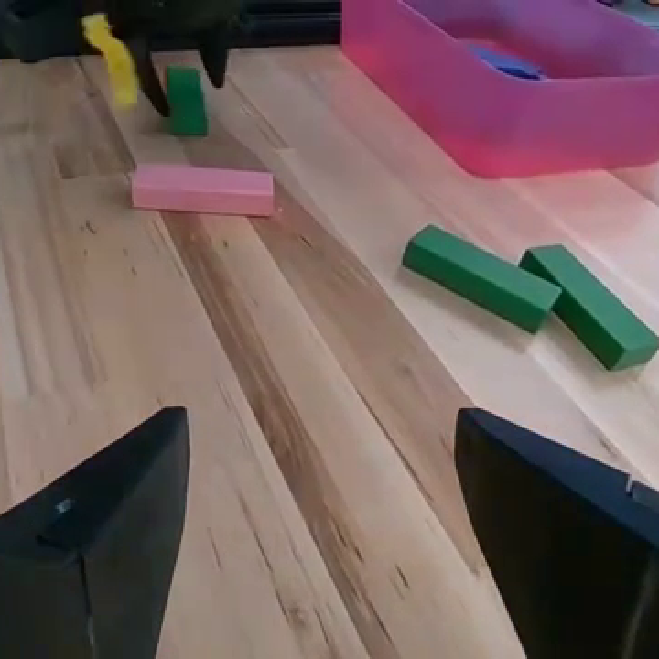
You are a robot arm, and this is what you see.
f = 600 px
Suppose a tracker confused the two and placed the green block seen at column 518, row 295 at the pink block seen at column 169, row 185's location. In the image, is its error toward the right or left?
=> left
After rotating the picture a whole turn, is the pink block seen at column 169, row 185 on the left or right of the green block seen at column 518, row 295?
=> left
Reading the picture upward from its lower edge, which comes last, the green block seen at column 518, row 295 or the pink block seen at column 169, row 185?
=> the pink block
